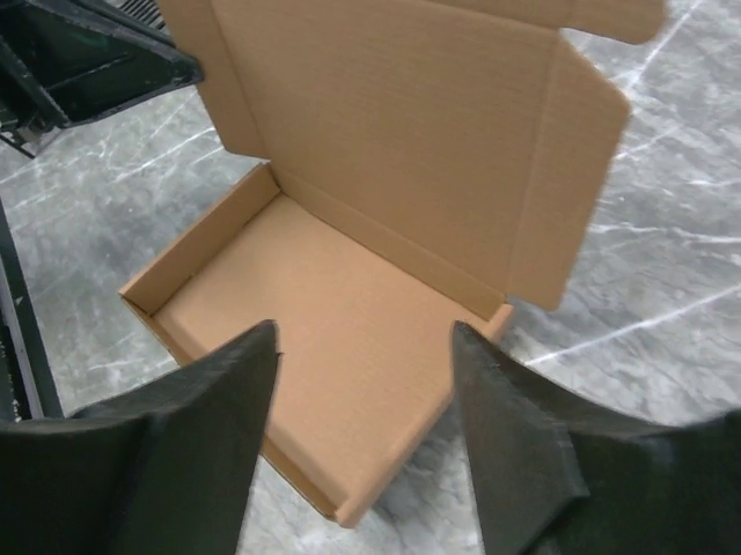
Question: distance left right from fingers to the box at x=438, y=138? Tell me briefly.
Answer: Best guess: 1.1in to the right.

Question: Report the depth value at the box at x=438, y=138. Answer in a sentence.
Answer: It's roughly 7.2in from the lens.

